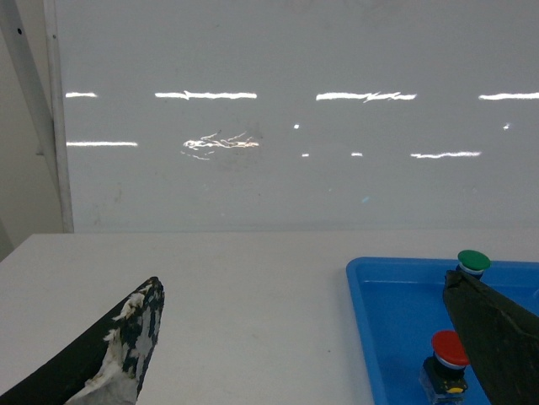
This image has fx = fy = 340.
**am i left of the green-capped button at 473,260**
Yes.

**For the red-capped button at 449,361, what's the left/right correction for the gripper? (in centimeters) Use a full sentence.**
With respect to the gripper tips, the lateral displacement of the red-capped button at 449,361 is 14.9 centimetres to the right.

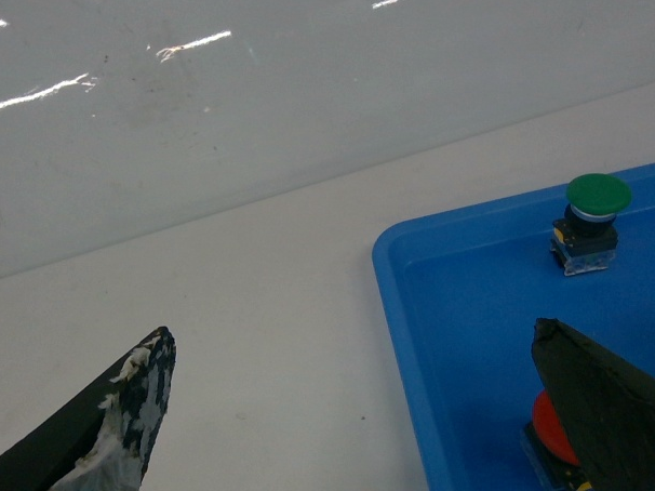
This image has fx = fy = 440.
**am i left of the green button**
Yes.

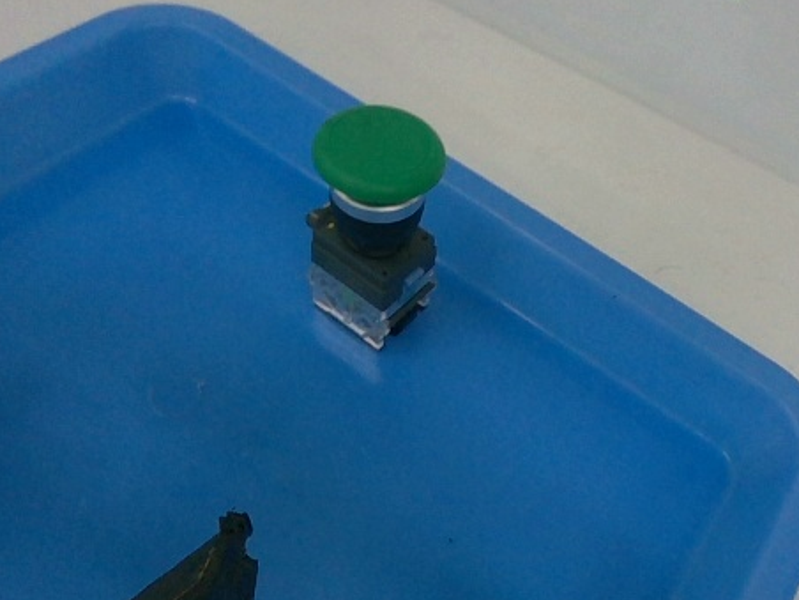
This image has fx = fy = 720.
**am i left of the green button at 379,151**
No.

